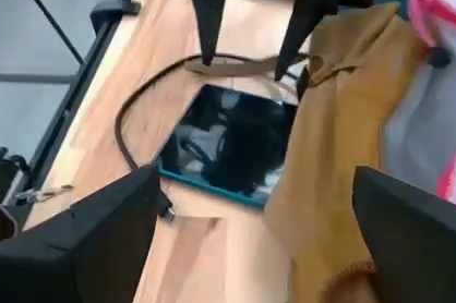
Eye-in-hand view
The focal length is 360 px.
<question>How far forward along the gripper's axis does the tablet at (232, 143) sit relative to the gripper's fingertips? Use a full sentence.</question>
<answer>To be level with the tablet at (232, 143), the gripper must still advance 174 mm.</answer>
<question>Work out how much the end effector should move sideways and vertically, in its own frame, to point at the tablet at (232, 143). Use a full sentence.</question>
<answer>The sideways and vertical offset from the gripper's axis to the tablet at (232, 143) is 6 mm to the left and 66 mm down.</answer>
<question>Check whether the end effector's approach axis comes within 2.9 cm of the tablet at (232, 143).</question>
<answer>no</answer>
